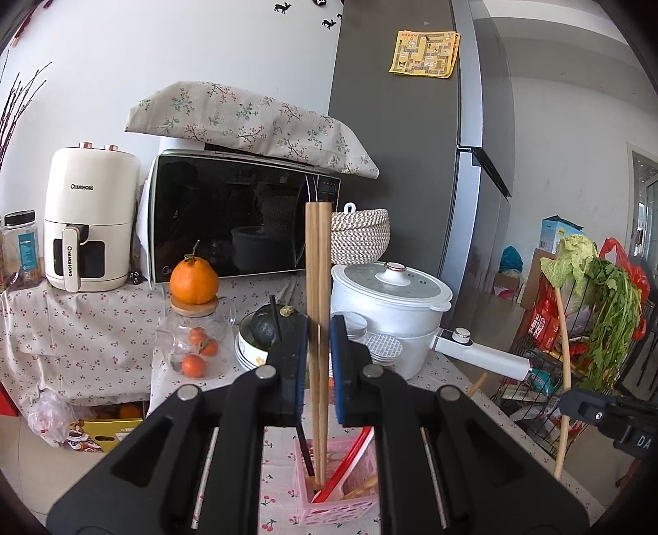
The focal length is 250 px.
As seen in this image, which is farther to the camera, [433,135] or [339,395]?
[433,135]

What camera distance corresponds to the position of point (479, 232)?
1.994 feet

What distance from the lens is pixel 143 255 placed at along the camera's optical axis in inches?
17.88

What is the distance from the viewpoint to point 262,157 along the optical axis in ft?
1.594

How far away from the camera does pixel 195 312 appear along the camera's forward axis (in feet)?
1.132

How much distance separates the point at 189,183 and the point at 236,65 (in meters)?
0.579

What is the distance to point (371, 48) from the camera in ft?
2.267

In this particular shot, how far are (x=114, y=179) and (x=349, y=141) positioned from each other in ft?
1.789

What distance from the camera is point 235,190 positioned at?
472 millimetres

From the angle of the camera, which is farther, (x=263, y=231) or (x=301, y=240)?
(x=301, y=240)

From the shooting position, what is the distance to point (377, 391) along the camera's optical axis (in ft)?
0.223

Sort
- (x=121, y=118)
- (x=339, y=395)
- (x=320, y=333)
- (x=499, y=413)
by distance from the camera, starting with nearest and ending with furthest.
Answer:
(x=339, y=395) → (x=320, y=333) → (x=499, y=413) → (x=121, y=118)

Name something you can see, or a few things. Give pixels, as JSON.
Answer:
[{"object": "pink basket", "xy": [335, 500]}]

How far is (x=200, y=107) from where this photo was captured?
1.150 feet

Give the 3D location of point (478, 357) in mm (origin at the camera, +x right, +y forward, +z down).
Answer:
(282, 352, 173)

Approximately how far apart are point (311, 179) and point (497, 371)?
0.565 metres

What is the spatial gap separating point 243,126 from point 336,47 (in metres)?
0.824

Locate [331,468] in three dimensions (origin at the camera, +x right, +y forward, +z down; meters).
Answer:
(0.014, 0.189, 0.210)
